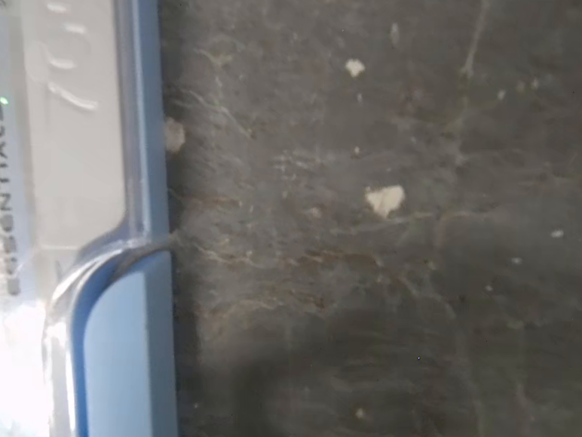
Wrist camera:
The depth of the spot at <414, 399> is 11.6 centimeters.
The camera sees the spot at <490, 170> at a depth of 11.2 centimeters.
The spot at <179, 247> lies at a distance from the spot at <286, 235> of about 2.5 centimeters.
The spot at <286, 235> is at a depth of 11.5 centimeters.
